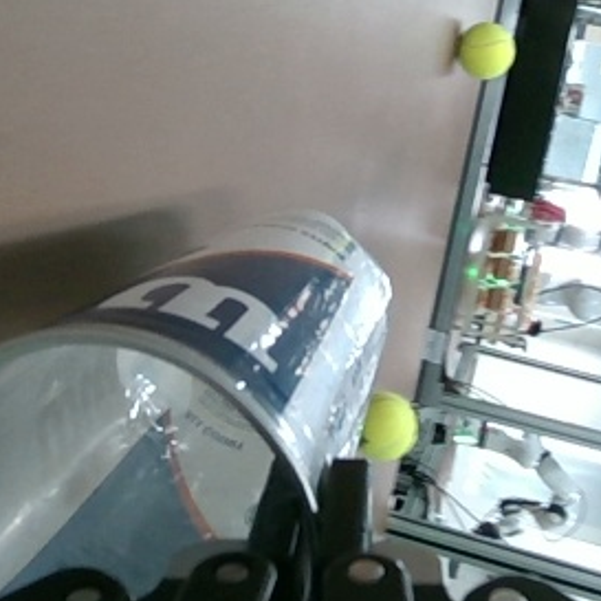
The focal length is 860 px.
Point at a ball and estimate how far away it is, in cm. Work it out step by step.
Pixel: (485, 47)
Opposite edges: (466, 30), (505, 69)
Apparent size = sqrt((505 - 466)^2 + (69 - 30)^2) = 55 px
Physical size ≈ 6.5 cm
Distance = focal length * physical size / apparent size = 860 * 6.5 / 55 = 101.6 cm
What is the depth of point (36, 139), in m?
0.22
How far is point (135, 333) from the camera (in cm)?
14.7
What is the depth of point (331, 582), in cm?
11.8
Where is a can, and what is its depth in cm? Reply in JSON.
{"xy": [113, 439], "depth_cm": 19.5}
